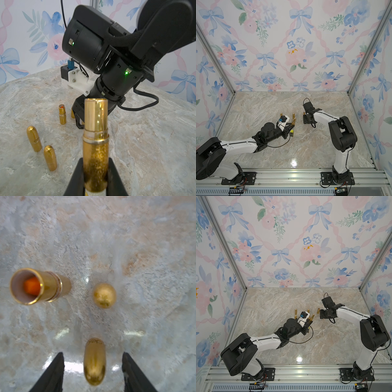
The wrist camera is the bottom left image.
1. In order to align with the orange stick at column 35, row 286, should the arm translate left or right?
left
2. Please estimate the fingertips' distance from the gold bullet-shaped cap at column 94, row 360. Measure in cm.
1.3cm
